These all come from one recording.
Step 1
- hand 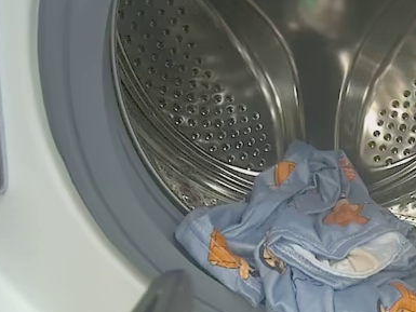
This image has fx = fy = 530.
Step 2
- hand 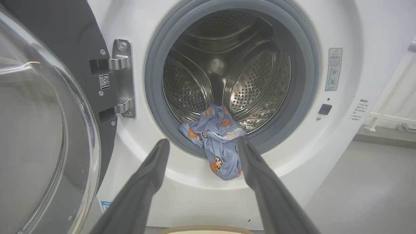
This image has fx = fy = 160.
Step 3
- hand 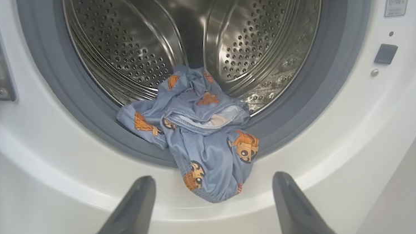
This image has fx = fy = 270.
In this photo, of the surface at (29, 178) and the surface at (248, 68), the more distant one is the surface at (248, 68).
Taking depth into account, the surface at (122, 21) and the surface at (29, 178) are 412mm apart.
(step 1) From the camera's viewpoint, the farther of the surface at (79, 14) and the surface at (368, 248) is the surface at (368, 248).
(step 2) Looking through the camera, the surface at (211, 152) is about 343mm away.
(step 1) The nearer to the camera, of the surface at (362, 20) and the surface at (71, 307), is the surface at (71, 307).
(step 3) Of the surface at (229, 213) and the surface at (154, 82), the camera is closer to the surface at (229, 213).
